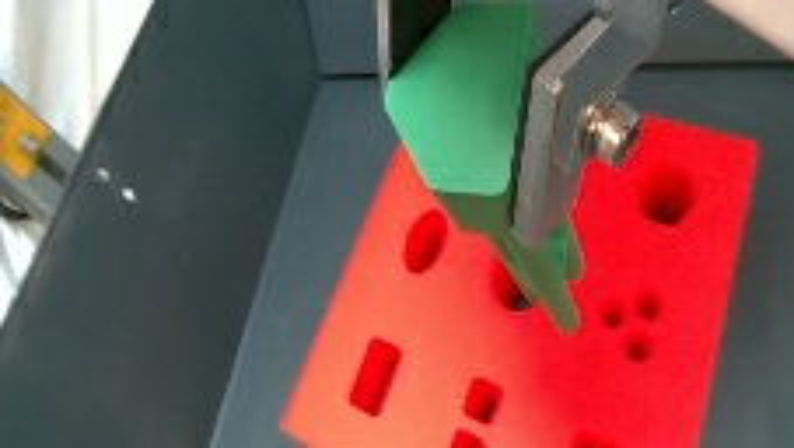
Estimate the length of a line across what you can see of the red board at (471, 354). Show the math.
Physical span ~ 22.8 cm
Edge pixels: (328, 325), (705, 403)
Span in pixels = sqrt((705 - 328)**2 + (403 - 325)**2) = 385 px
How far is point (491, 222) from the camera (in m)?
0.142
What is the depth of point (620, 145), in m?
0.104
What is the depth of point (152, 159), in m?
0.392
